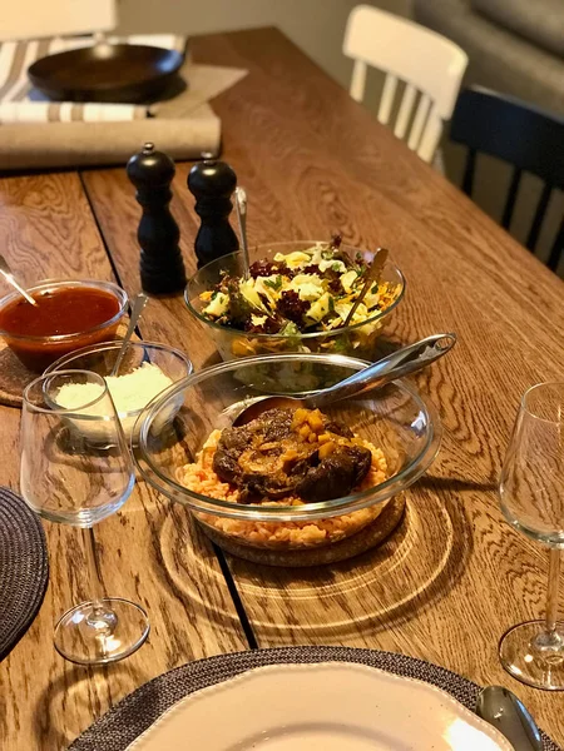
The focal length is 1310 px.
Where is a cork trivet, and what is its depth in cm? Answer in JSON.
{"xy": [321, 551], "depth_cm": 106.5}
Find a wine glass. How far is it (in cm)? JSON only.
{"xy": [80, 498], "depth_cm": 100.0}
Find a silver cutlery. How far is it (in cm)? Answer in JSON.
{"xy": [361, 377], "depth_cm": 115.2}
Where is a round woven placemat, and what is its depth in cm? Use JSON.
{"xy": [238, 662], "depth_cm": 99.0}
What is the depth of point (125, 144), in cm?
185.8
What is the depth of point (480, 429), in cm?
122.2
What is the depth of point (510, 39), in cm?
255.5
